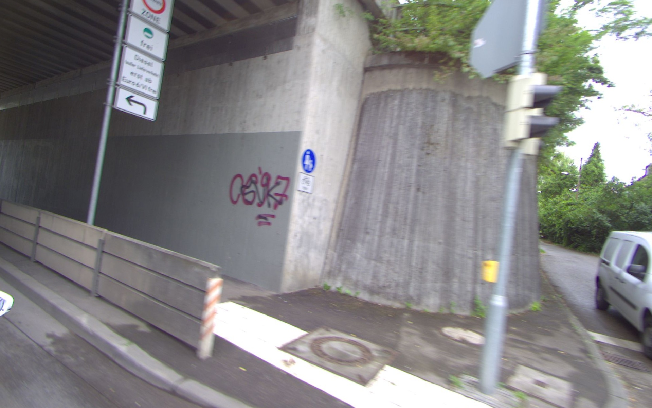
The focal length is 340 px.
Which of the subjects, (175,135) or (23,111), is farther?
(23,111)

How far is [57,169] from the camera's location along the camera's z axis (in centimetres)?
1114

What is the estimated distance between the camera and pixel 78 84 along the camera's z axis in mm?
10839

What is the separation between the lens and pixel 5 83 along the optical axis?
1382cm

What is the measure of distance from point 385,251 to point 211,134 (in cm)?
412

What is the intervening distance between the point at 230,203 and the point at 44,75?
36.6 ft

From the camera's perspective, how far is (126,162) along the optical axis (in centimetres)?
864

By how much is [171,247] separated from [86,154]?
532 centimetres

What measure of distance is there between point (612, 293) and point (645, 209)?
19307mm

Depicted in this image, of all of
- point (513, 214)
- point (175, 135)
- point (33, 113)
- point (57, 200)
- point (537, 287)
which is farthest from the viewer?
point (33, 113)

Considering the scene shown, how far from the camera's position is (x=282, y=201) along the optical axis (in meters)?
5.60

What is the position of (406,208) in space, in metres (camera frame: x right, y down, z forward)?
(1.42, -0.08, 5.99)

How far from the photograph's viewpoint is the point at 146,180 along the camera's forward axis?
805 cm

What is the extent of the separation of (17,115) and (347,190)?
15801 mm

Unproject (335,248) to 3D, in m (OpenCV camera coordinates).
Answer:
(0.16, 0.65, 6.34)

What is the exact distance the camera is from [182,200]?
718cm

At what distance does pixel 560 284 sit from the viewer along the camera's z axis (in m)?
10.1

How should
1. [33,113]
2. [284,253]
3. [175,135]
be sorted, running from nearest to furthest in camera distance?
1. [284,253]
2. [175,135]
3. [33,113]

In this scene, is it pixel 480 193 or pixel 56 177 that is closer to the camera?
pixel 480 193

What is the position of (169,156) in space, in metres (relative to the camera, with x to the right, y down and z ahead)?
(-3.57, -1.24, 7.59)

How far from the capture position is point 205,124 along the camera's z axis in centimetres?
697

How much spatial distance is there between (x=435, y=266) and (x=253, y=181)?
11.6ft

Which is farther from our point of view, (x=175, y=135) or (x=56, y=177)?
(x=56, y=177)
